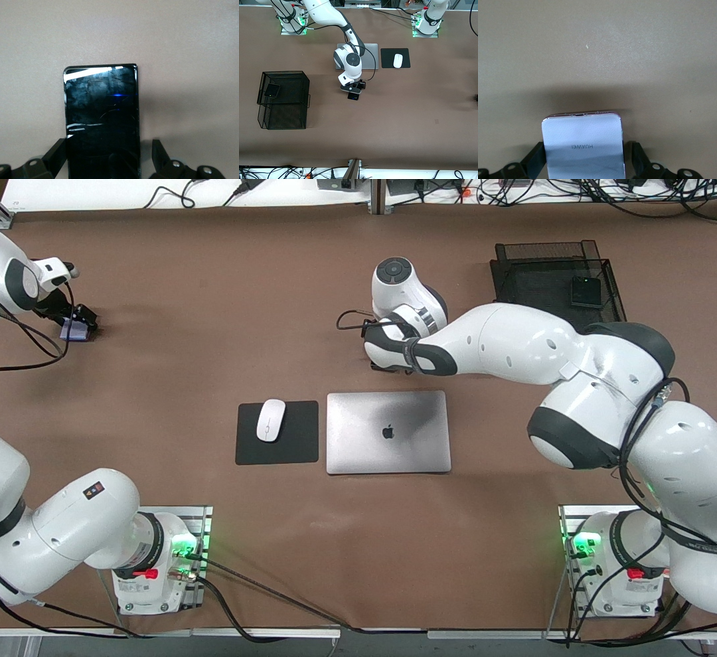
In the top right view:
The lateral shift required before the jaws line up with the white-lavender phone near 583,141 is 3 millimetres left.
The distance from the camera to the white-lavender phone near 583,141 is 127 millimetres.
